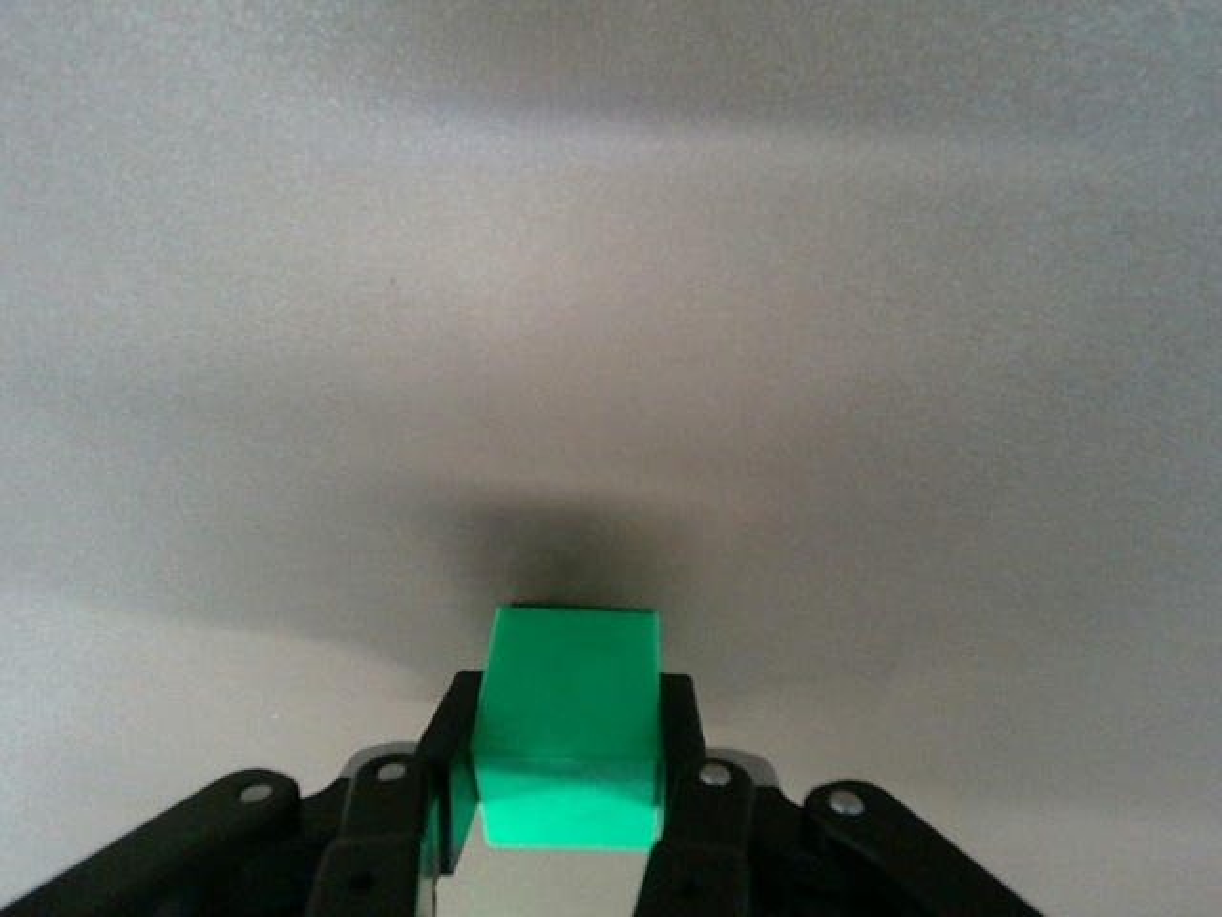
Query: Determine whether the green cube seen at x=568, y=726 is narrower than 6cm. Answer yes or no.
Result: Yes
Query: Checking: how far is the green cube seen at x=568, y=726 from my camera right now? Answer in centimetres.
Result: 13.5
